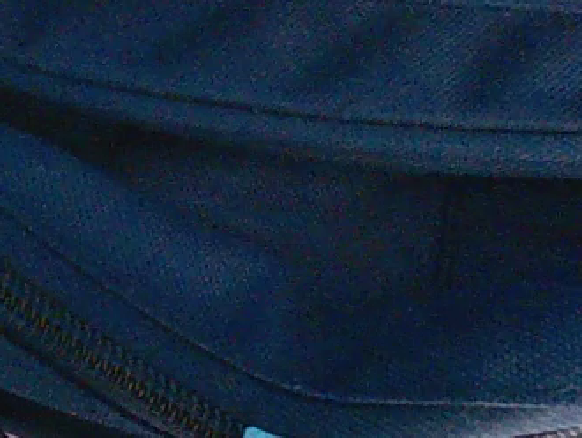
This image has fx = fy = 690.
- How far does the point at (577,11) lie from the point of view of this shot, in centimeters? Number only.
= 11.0
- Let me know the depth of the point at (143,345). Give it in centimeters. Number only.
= 9.4
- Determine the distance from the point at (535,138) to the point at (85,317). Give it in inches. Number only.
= 2.8
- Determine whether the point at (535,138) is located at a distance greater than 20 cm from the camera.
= no
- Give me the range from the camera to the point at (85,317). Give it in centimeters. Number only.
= 9.5
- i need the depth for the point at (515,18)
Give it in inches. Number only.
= 4.3
